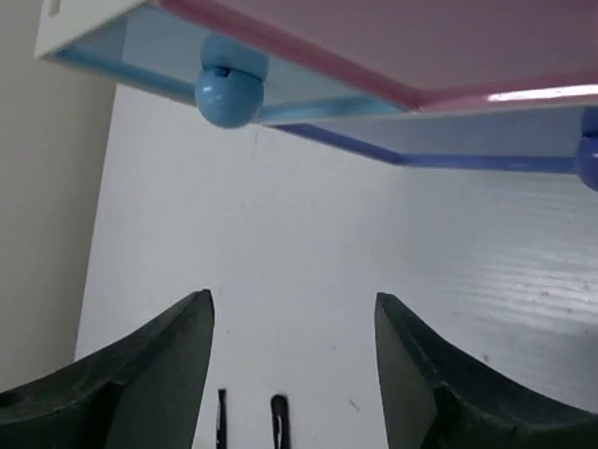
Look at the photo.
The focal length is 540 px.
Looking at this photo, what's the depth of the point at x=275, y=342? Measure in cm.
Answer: 31.1 cm
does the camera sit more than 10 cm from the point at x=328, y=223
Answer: Yep
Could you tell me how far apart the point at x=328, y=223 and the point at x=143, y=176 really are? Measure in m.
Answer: 0.275 m
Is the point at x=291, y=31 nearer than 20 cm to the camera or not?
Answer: Yep
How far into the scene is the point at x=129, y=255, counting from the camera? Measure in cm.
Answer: 50.6 cm
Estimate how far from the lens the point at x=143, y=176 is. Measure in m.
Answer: 0.507 m
